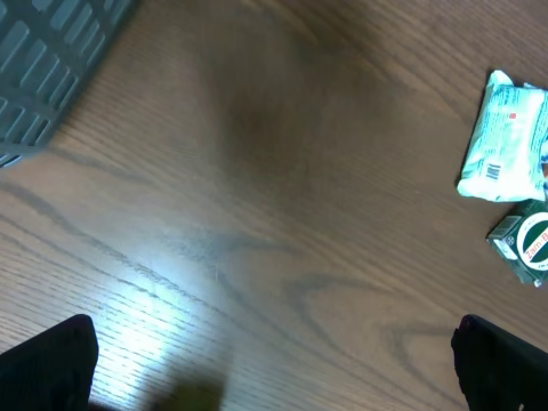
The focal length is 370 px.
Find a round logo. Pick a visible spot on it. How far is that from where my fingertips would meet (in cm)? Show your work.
Where the fingertips would meet: at (269, 337), depth ≈ 9.5 cm
Round logo: at (541, 233), depth ≈ 35.4 cm
Forward = object depth - fingertip depth = 35.4 - 9.5 = 25.9 cm
Right of the fingertips ≈ 26.0 cm
Down from the fingertips ≈ -0.8 cm
Distance = sqrt(forward^2 + right^2 + down^2) = sqrt(25.9^2 + 26.0^2 + (-0.8)^2) = 36.7 cm
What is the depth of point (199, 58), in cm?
32.6
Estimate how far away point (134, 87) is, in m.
0.318
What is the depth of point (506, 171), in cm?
34.2
